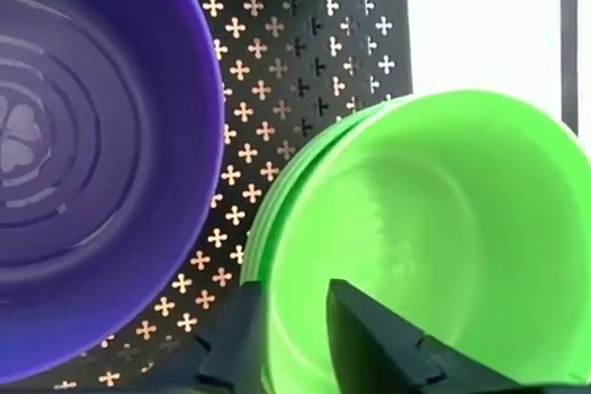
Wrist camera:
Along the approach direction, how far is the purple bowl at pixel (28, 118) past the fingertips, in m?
0.050 metres.
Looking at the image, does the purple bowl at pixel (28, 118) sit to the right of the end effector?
No.
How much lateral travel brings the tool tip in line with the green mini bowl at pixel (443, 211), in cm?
Right 6.1 centimetres.
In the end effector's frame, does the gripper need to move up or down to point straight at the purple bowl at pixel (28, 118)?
Up.
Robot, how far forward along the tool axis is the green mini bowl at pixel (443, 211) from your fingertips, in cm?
5.8 centimetres.
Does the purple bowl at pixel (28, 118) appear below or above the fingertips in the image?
Above.
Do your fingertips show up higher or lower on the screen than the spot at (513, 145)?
Lower.
